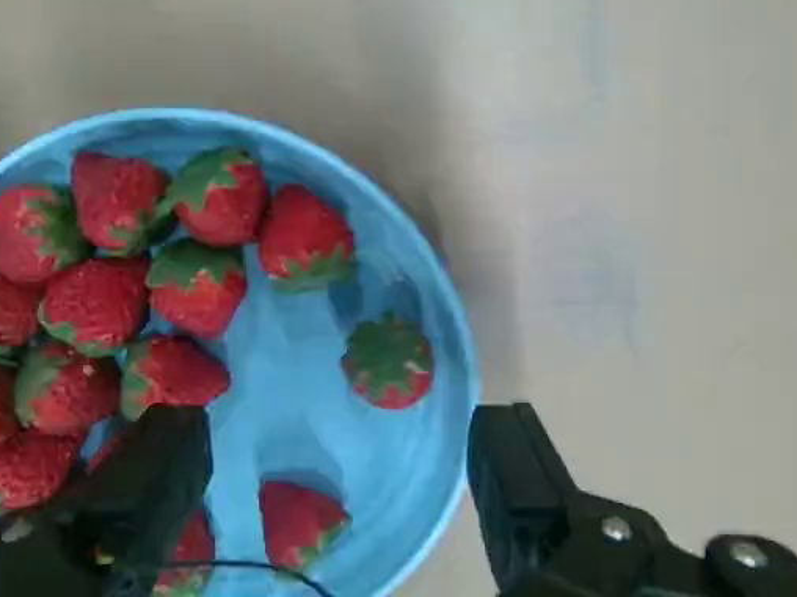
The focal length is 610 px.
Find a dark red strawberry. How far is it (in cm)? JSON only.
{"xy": [27, 237], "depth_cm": 18.7}
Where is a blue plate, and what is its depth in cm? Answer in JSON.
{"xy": [289, 420], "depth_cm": 22.5}
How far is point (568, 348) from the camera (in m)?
0.223
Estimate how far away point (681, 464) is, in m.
0.231
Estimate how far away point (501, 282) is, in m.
0.219
